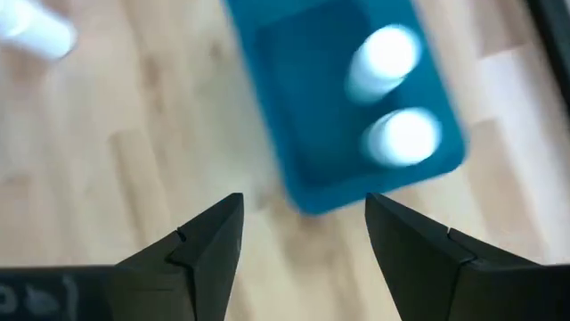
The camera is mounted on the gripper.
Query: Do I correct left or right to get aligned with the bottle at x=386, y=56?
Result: right
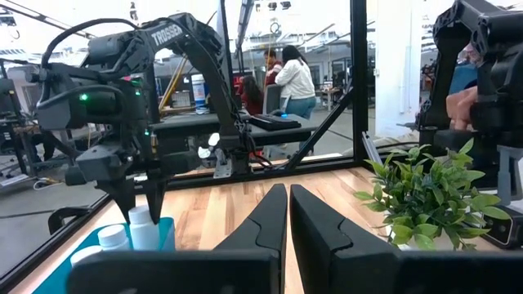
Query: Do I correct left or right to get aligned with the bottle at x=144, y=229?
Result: left
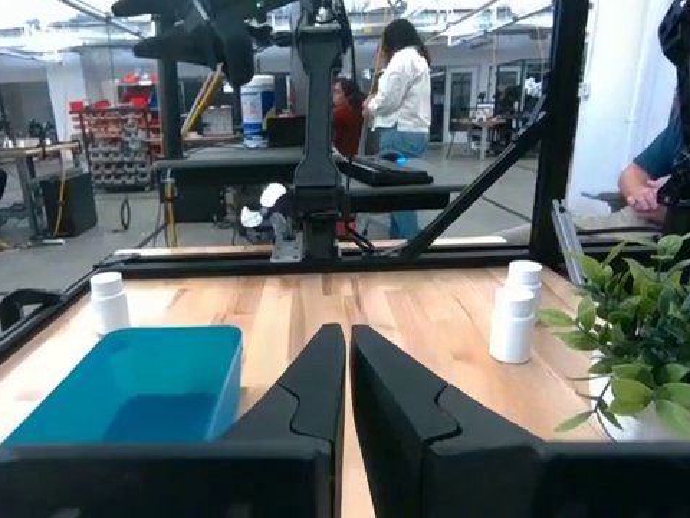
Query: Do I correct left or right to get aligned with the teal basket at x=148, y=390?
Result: left
